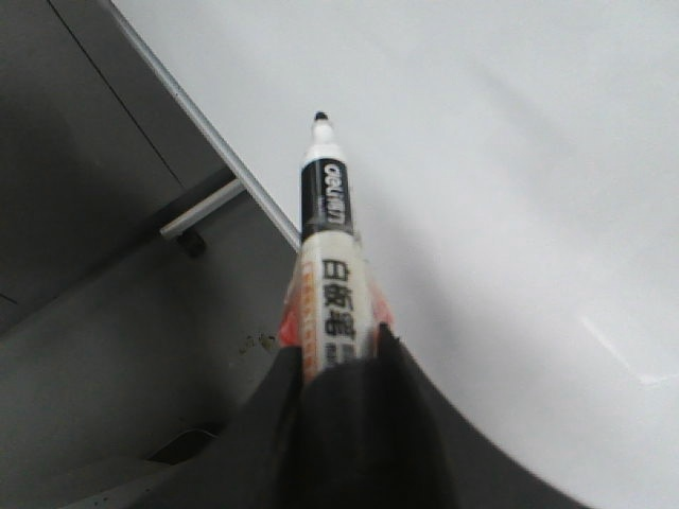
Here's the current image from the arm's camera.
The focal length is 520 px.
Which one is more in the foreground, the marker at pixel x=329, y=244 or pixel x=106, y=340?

the marker at pixel x=329, y=244

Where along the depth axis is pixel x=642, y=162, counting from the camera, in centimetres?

22.7 centimetres

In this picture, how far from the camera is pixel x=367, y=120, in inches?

13.5 inches

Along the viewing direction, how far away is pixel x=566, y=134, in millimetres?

249 millimetres

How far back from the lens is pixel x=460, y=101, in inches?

11.3 inches

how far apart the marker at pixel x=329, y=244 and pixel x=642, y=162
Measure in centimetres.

17.1 centimetres

